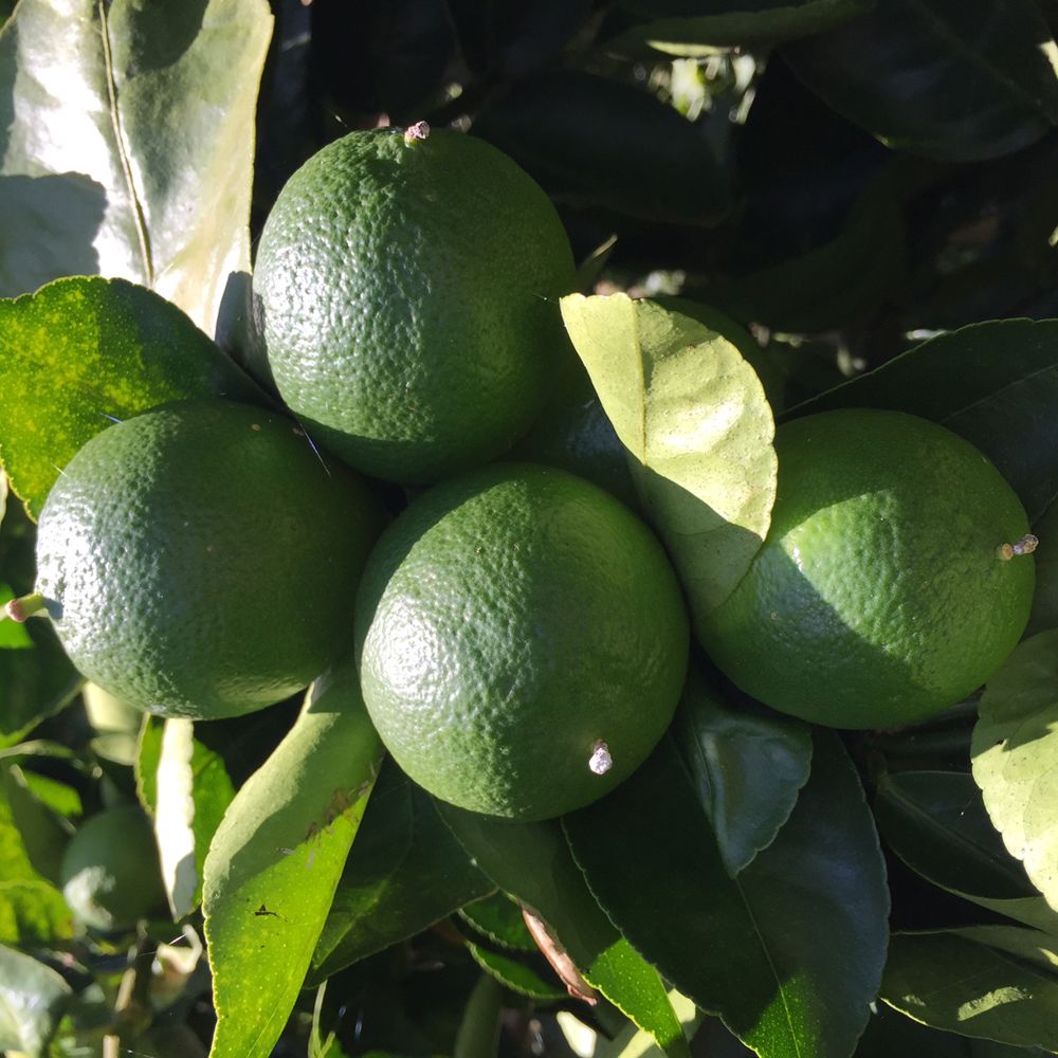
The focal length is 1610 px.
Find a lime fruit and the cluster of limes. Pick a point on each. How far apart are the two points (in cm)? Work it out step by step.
Lime fruit: at (412, 301), depth ≈ 25.7 cm
Cluster of limes: at (489, 548), depth ≈ 25.4 cm
Difference across the image ≈ 4.1 cm
Depth difference = 25.7 − 25.4 = 0.3 cm
Distance = √(difference across the image² + depth difference²) = √(4.1² + 0.3²) = 4.1 cm
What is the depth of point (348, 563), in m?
0.280
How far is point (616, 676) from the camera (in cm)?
25.2
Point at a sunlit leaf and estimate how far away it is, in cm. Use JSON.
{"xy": [682, 434], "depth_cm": 25.6}
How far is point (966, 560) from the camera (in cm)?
25.1
